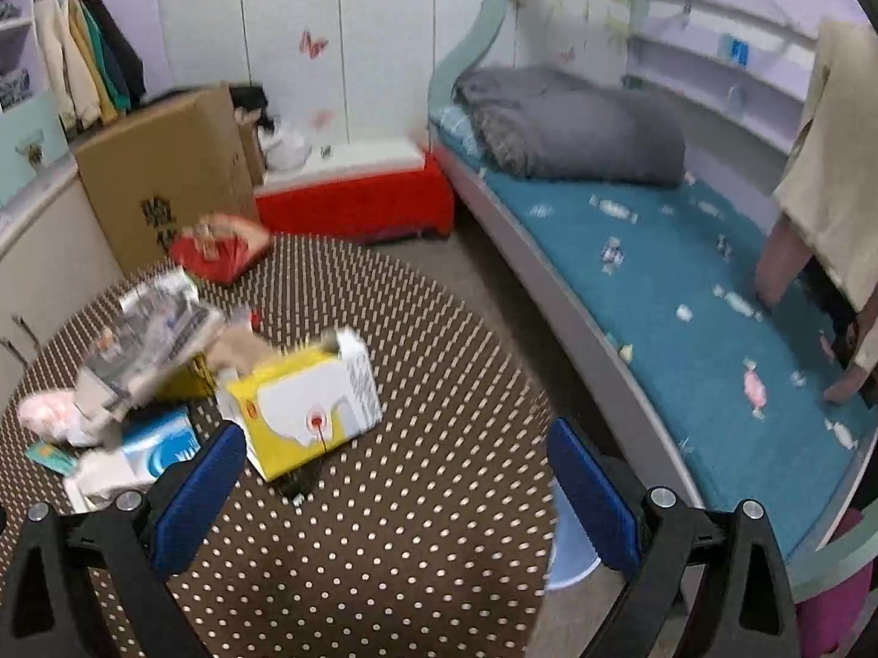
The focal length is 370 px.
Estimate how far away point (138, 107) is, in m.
0.978
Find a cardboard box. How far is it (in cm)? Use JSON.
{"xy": [170, 165], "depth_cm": 82.4}
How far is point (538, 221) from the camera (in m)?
0.974
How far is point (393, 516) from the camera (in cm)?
20.7
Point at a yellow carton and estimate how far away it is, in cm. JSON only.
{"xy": [308, 400], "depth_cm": 21.6}
